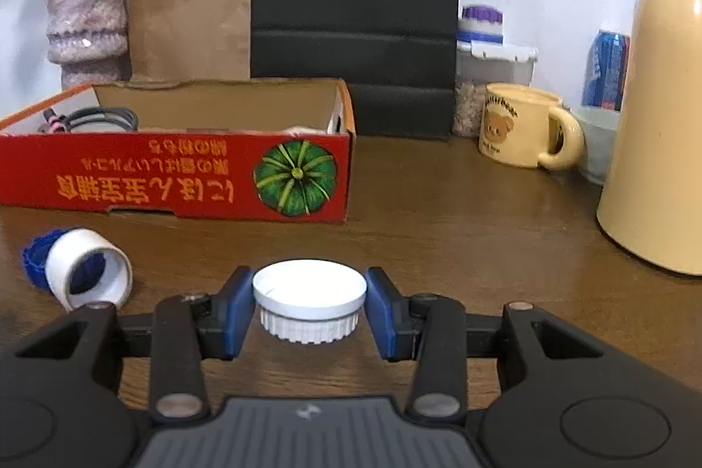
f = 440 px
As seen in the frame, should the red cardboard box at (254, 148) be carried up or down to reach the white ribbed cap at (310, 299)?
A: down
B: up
A
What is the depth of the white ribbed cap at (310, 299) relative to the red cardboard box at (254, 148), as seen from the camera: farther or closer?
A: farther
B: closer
B
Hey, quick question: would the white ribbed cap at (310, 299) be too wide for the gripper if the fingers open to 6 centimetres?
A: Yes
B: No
B
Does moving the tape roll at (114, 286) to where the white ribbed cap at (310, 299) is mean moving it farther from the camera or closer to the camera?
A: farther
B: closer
B
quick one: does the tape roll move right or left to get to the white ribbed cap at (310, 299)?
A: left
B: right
B
